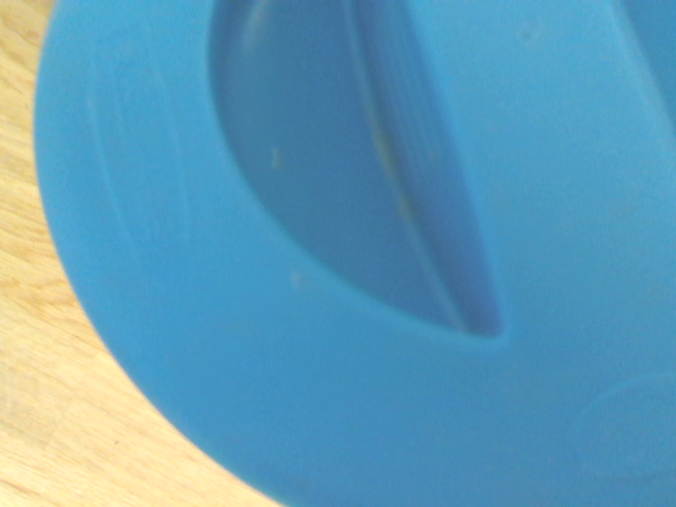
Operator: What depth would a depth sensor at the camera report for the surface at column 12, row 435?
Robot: approximately 303 millimetres
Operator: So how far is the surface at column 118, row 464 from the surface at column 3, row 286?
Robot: approximately 103 millimetres
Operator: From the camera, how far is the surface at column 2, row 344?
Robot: approximately 310 millimetres
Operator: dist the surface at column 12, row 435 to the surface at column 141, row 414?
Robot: approximately 60 millimetres
